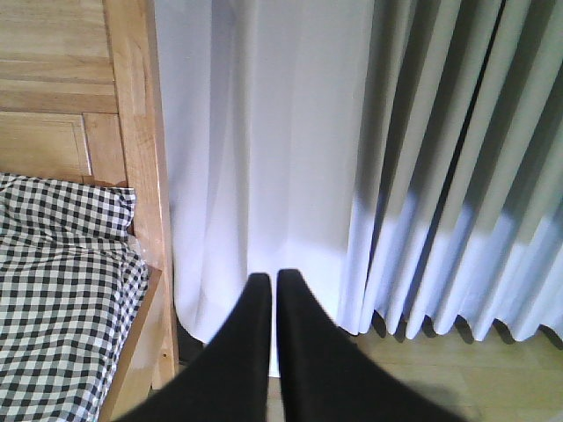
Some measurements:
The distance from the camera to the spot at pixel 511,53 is 0.907 m.
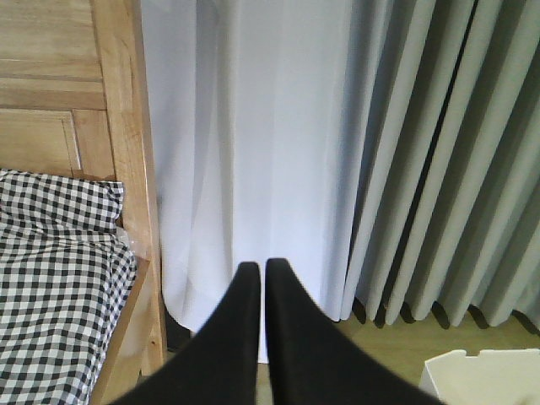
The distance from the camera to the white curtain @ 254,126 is 0.873 m.
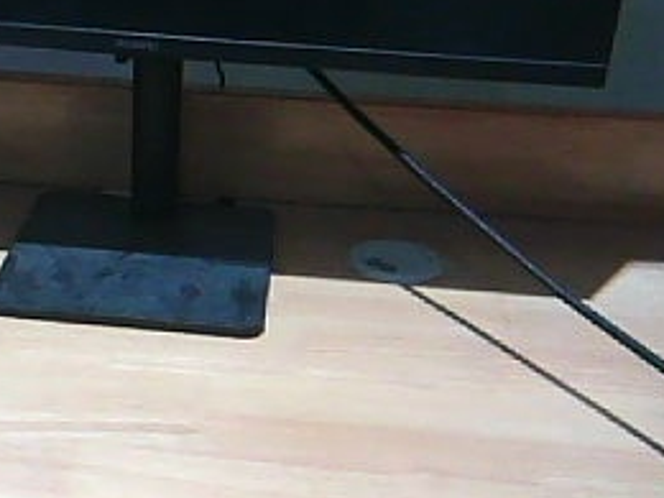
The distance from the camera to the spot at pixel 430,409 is 0.710 m.
